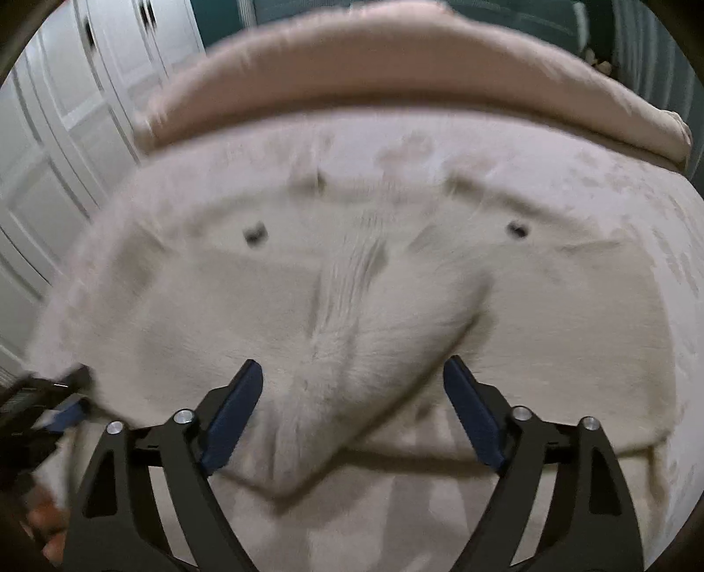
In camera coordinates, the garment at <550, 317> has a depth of 14.6 cm.
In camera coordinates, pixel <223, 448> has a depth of 7.0 cm.
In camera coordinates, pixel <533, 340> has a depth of 14.0 cm.
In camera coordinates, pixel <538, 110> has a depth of 36.2 cm.
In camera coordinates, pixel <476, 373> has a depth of 13.6 cm.
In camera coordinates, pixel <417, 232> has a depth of 20.2 cm.
